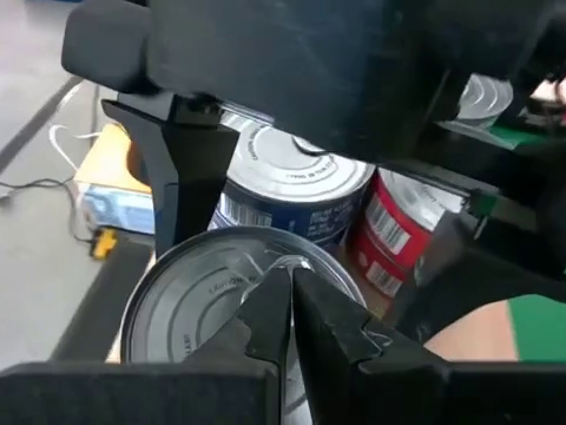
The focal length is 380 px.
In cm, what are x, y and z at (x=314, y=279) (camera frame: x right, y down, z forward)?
(0.8, 1.7, 9.6)

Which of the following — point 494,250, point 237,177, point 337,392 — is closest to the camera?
point 337,392

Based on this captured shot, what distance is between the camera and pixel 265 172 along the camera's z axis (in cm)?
17.5

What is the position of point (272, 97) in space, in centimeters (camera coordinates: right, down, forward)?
(-0.2, -2.1, 6.9)

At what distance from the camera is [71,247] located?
124.9 centimetres

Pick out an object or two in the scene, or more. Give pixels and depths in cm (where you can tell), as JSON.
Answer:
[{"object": "red-sided can", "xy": [401, 230]}, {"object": "blue-sided can", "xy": [289, 188], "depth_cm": 17.1}]

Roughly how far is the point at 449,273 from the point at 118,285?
0.726 meters

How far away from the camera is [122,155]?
1.201 meters

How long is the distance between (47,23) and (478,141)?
2.649 meters

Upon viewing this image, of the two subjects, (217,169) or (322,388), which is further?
(217,169)

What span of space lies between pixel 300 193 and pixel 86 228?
4.365ft

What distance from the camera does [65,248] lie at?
4.078 feet

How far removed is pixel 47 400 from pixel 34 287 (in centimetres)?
136.4

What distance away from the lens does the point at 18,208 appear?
4.318ft

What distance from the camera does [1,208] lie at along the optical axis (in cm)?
130.8

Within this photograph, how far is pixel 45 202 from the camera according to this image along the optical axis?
53.06 inches

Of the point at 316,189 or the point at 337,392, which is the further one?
the point at 316,189

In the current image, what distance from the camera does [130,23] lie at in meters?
0.105
